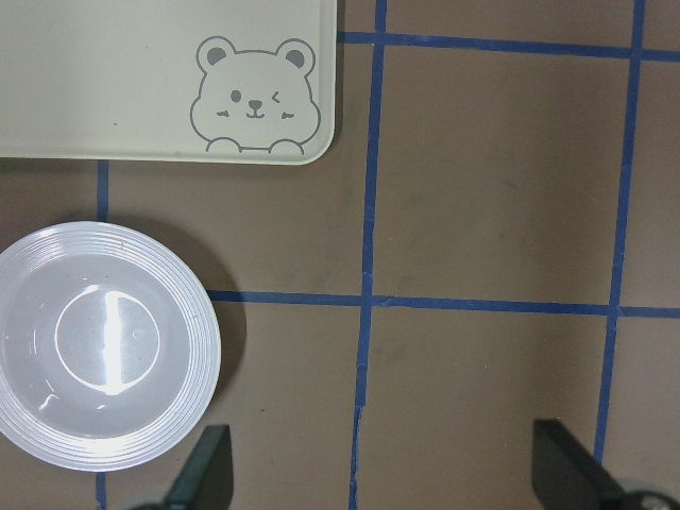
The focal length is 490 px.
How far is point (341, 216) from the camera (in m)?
0.458
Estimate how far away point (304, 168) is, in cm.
45.2
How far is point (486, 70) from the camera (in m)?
0.448
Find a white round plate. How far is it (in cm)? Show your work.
Position in the image: (101, 343)
Opposite edges: (110, 224), (110, 471)
Size in the image = 471 - 224 = 247 px
Actual size: about 22.5 cm
Depth = focal length * actual size / size in the image = 490 * 22.5 / 247 = 44.6 cm
